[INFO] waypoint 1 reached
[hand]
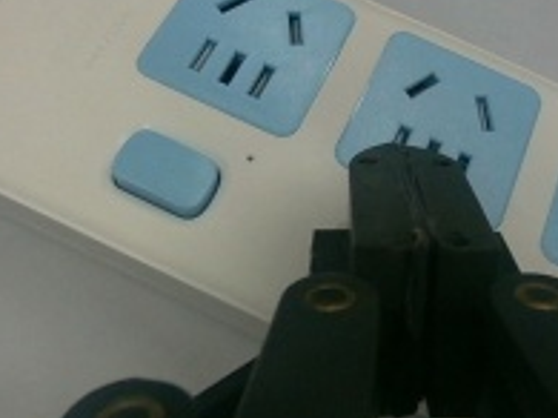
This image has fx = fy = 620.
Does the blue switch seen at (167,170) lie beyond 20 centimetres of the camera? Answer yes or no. No
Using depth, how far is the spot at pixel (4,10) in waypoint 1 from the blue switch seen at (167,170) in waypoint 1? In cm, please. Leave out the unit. 4.8
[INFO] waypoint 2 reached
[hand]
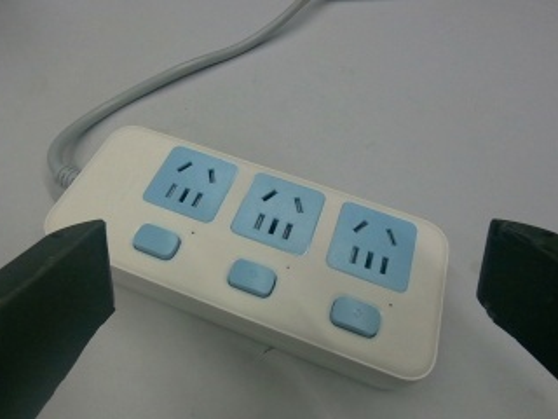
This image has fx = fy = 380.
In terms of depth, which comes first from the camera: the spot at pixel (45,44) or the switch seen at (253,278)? switch seen at (253,278)
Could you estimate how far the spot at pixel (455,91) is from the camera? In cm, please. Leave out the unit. 26.5
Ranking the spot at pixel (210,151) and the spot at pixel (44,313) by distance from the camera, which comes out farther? spot at pixel (210,151)
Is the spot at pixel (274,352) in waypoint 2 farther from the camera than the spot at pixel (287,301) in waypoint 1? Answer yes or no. Yes
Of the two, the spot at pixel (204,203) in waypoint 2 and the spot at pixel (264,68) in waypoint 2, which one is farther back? spot at pixel (264,68) in waypoint 2
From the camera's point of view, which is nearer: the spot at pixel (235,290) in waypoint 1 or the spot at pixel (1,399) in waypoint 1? spot at pixel (235,290) in waypoint 1
